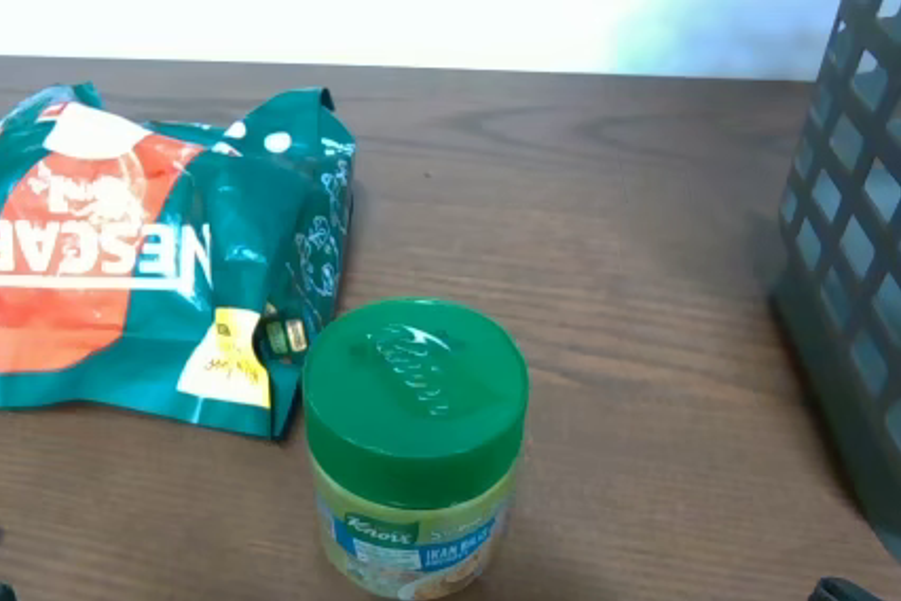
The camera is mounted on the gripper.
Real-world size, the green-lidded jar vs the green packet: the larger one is the green packet.
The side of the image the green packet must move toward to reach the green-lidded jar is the right.
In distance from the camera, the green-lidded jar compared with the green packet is closer.
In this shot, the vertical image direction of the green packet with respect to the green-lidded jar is up.
